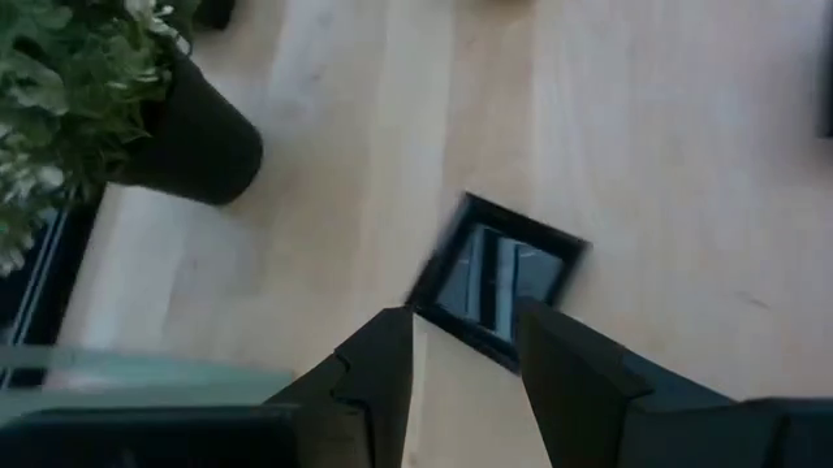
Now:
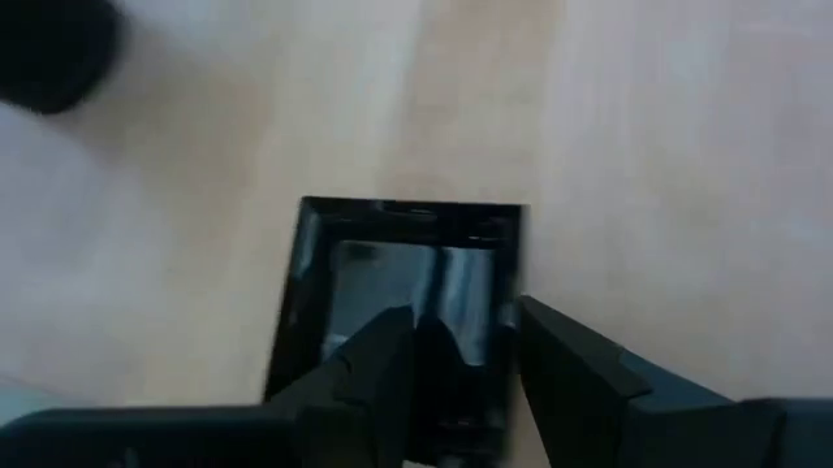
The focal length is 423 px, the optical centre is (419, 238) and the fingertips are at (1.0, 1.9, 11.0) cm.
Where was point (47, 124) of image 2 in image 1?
[221, 212]
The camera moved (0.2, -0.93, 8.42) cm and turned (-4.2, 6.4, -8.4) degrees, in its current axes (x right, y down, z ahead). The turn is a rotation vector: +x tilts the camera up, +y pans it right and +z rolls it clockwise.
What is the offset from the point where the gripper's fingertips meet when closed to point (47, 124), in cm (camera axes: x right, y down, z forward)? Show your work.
Same point in image 1: (221, 212)
Lens distortion: small
Corrected for the turn = (221, 212) rotated by (4.2, -6.4, 8.4) degrees = (167, 144)
Disparity in x = 167 - 47 = 120 px
Pixels from centre = 167 - 419 = -252 px
Depth = (focal length * move right - pixels from centre * move ahead) / disparity = (423 * 0.2 - (-252) * 8.42) / 120 = (84.6 - (-2121.84)) / 120 = 2206.44 / 120 = 18.4 cm
Right of the camera ≈ -16.4 cm
Down from the camera ≈ -5.0 cm
Offset = (right, down, depth) - fingertips = (-16.4, -5.0, 18.4) - (1.0, 1.9, 11.0) = (-17.4, -6.9, 7.4) cm
Between the fingers? no
